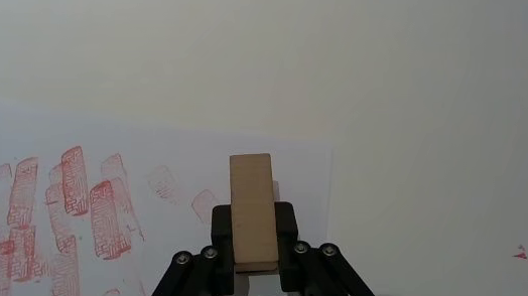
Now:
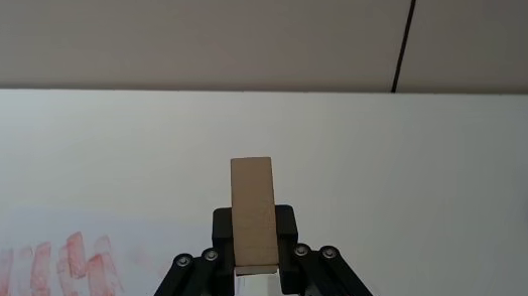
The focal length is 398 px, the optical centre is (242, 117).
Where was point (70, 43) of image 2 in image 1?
out of view
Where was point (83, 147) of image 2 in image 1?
[84, 23]
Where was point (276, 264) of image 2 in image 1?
on the gripper
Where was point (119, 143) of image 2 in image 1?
[136, 19]
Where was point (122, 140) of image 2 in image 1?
[140, 15]
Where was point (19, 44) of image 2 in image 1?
out of view
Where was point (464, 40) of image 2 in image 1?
out of view
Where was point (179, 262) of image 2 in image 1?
on the gripper
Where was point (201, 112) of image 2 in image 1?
out of view
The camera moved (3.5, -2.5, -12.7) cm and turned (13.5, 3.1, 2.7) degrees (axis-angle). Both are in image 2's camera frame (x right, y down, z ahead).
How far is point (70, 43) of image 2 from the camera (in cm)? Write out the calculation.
In image 1: out of view, so can't triangulate
Depth by eye ≈ 46.3 cm
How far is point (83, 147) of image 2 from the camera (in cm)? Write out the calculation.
In image 1: (84, 23)
Lens distortion: small
With the camera's turn undone = (84, 23) rotated by (-13.5, -3.1, -2.7) degrees = (61, 125)
Disparity in x = 61 - 83 = -22 px
Pixels from centre = 61 - 242 = -181 px
Depth = (focal length × move right - pixels from centre × move ahead) / disparity = (398 × 3.5 - (-181) × (-12.7)) / (-22) = (1393 - 2298.7) / (-22) = -905.7 / (-22) = 41.2 cm
